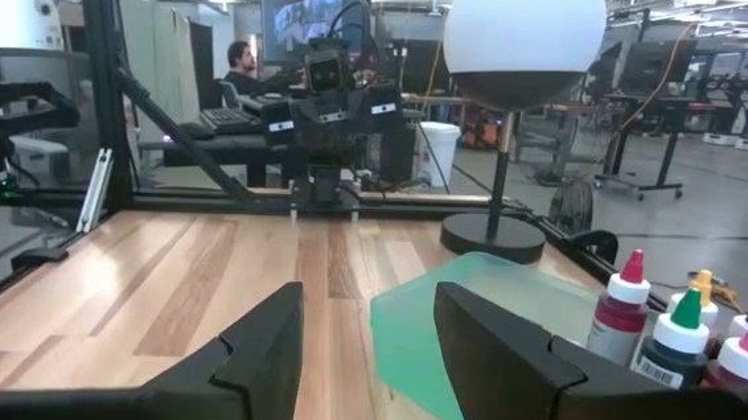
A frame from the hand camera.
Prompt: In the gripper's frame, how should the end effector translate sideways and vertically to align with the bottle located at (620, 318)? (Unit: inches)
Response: right 8.7 and down 5.3

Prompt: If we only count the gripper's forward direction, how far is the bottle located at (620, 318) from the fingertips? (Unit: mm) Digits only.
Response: 196

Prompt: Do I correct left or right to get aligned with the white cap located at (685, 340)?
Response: right

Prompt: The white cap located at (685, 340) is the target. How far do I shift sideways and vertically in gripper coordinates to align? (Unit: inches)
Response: right 8.6 and down 4.4

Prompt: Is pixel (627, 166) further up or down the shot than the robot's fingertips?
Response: up

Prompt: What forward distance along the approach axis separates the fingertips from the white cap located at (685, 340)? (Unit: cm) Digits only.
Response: 13.5

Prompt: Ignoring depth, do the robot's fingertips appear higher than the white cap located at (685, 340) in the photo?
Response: yes

